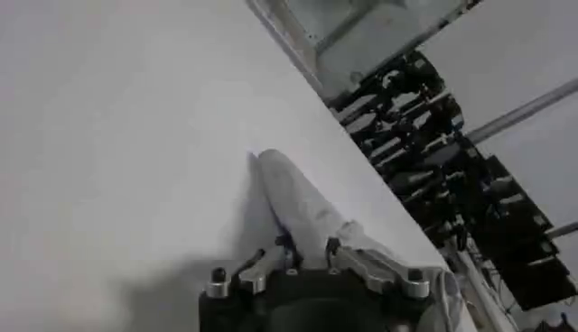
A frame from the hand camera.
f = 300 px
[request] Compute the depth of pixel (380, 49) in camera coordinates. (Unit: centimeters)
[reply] Estimated at 85.9cm.
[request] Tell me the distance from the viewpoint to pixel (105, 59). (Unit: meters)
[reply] 0.183m or so.
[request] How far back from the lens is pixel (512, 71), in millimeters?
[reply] Close to 1554mm.
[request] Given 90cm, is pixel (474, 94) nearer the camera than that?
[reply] no
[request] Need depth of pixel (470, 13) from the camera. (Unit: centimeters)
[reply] Around 136.5cm.
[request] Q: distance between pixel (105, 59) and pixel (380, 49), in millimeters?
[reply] It comes to 824mm.
